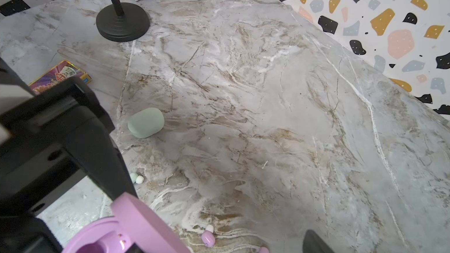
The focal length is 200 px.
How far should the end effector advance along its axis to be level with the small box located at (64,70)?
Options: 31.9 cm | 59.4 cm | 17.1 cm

31.9 cm

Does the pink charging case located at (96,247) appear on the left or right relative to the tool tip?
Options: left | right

left

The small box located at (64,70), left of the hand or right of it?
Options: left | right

left

